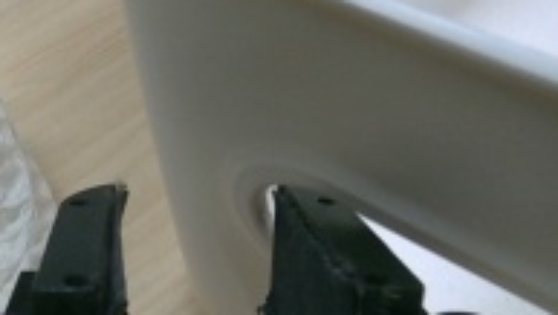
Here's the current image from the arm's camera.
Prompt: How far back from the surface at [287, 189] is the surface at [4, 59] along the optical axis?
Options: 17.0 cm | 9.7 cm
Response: 17.0 cm

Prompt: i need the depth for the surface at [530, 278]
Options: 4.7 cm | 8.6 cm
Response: 8.6 cm

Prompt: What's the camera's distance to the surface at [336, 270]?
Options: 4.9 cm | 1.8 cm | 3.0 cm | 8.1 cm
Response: 8.1 cm

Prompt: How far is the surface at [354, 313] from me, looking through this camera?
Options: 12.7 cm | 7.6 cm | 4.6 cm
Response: 7.6 cm

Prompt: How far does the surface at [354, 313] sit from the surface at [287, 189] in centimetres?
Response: 2.8 cm.

